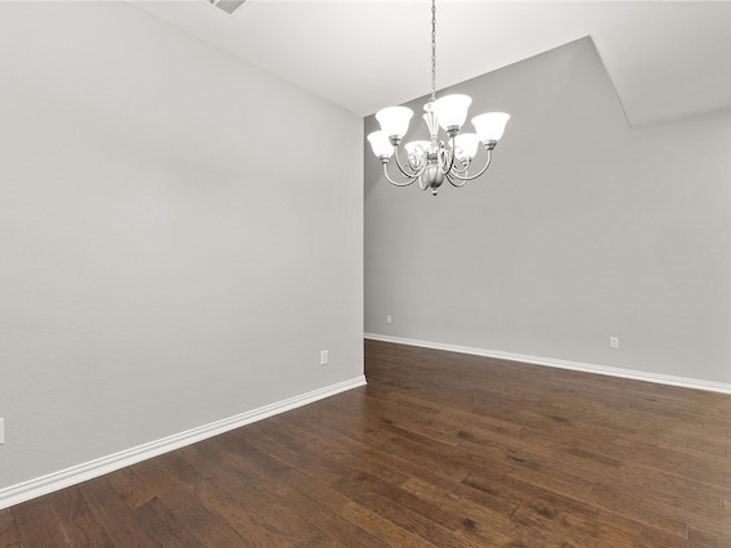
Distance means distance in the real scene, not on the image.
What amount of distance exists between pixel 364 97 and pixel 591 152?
2.71 meters

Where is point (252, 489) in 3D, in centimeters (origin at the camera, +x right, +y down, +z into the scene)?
(-59, 114, 198)

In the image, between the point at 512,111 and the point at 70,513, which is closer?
the point at 70,513

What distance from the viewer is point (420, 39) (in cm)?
250

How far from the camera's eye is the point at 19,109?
6.09 feet

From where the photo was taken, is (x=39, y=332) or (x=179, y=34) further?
(x=179, y=34)

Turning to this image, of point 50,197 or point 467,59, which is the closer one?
point 50,197

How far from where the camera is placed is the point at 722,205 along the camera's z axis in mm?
3526

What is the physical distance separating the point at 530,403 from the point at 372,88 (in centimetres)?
304

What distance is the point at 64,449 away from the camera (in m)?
2.01

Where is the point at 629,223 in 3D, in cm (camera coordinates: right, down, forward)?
(283, -54, 402)

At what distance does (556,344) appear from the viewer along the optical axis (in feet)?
14.7

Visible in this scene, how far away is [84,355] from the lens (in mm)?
2071

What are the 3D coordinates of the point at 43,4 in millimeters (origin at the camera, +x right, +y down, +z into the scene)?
(-1648, -1378, 1910)

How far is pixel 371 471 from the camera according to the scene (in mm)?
2148

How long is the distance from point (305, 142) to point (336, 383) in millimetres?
2222

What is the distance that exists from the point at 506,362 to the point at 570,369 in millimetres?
707

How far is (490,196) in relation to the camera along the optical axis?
16.4ft

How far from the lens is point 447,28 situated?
2383mm

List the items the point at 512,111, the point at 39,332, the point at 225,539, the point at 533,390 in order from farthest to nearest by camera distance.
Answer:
1. the point at 512,111
2. the point at 533,390
3. the point at 39,332
4. the point at 225,539

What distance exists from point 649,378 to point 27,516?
198 inches

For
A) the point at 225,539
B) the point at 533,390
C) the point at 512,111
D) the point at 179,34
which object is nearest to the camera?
the point at 225,539

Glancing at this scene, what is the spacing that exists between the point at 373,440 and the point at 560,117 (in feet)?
13.4
